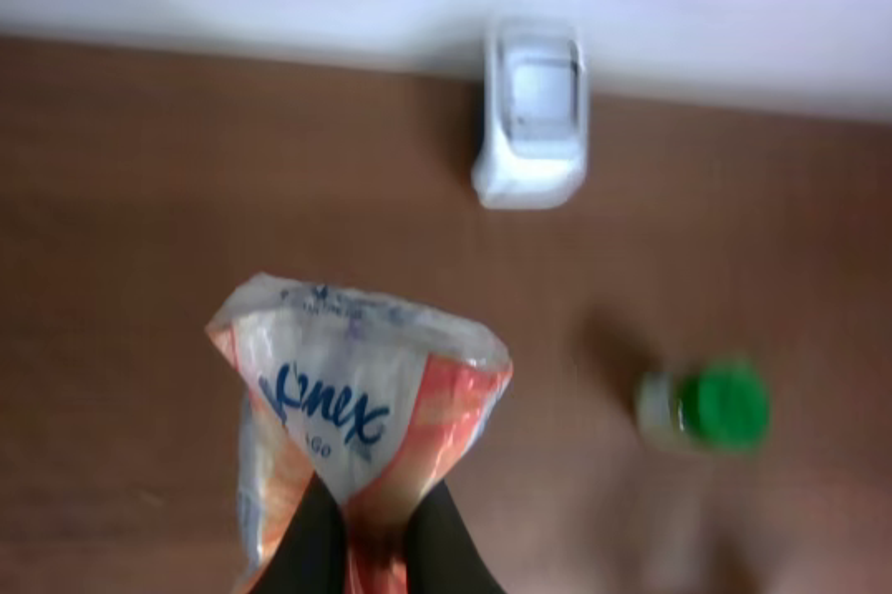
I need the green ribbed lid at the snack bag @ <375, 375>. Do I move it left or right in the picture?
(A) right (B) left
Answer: (B) left
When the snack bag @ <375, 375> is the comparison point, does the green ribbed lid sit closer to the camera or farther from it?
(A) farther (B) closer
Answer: (A) farther
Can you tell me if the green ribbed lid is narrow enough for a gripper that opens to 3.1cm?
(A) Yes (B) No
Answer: (B) No
